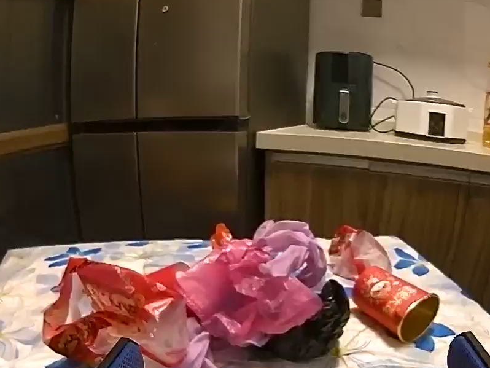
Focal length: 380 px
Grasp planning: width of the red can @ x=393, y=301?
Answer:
about 5.2 cm
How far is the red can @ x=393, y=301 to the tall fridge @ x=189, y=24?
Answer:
about 94.5 cm
